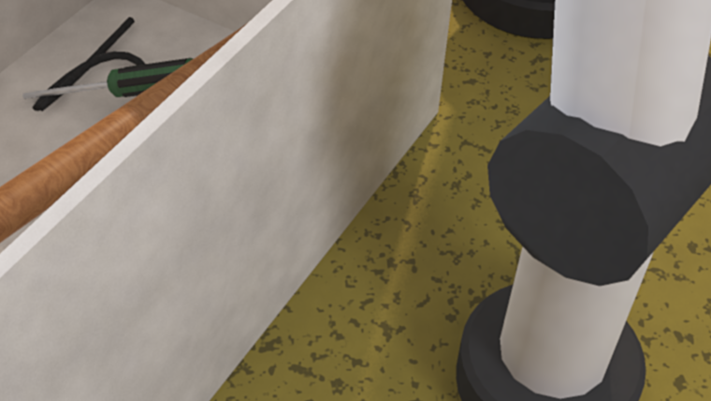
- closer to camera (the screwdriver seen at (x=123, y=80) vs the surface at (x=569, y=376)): The surface at (x=569, y=376)
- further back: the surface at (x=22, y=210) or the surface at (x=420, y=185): The surface at (x=420, y=185)
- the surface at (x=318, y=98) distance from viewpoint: 534mm
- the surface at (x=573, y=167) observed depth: 403mm
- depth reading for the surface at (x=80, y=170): 579mm
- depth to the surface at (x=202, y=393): 559mm
